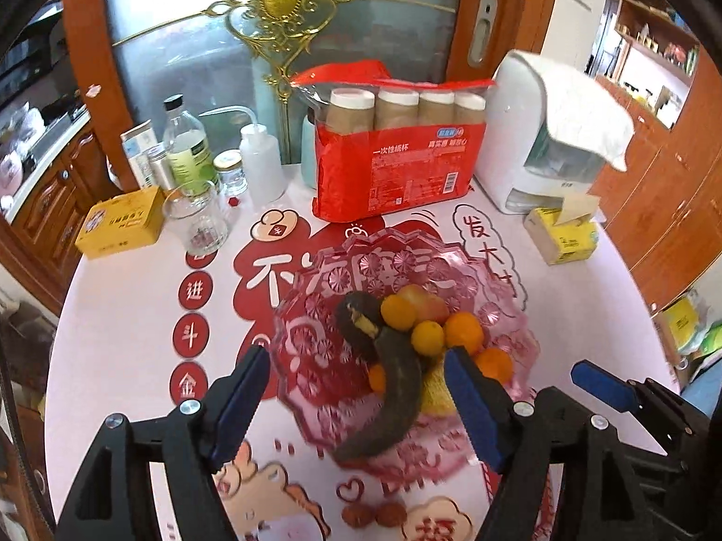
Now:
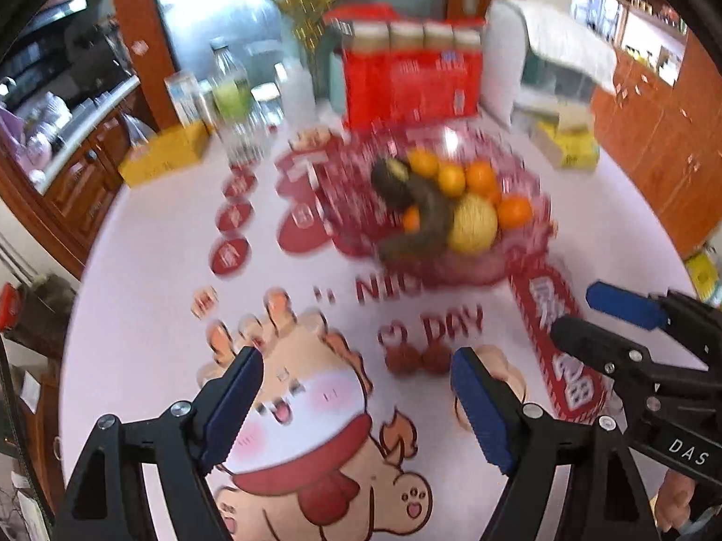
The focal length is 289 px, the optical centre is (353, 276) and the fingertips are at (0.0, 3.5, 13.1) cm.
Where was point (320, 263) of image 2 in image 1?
[280, 411]
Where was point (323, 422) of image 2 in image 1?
out of view
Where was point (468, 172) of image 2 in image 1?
[447, 326]
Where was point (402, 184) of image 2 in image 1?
[370, 341]
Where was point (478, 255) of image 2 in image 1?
[446, 414]
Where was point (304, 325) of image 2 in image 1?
[266, 476]
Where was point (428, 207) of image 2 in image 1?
[397, 381]
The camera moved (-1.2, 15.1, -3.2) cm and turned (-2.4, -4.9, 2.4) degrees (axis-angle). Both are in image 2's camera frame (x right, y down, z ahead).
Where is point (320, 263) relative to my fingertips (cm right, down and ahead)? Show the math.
Match in image 1: (280, 411)
Lens distortion: too large to triangulate
Estimated depth ≈ 32.6 cm
Right of the camera = (x − centre x) × depth ÷ focal length = (320 − 353) × 32.6 ÷ 289 = -3.7 cm
Down from the camera = (y − centre y) × depth ÷ focal length = (263 − 276) × 32.6 ÷ 289 = -1.5 cm
From the fingertips = (right, down, depth) − fingertips = (-3.7, -1.5, 32.6) − (0.0, 3.5, 13.1) = (-3.7, -5.0, 19.5) cm
Would closing now pinch that exact spot? no
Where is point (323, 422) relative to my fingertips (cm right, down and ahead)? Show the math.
Match in image 1: out of view, so can't triangulate
Estimated depth ≈ 23.6 cm
Right of the camera ≈ -2.7 cm
Down from the camera ≈ 13.3 cm
From the fingertips = (right, down, depth) − fingertips = (-2.7, 13.3, 23.6) − (0.0, 3.5, 13.1) = (-2.7, 9.8, 10.5) cm
Would closing now pinch that exact spot? no
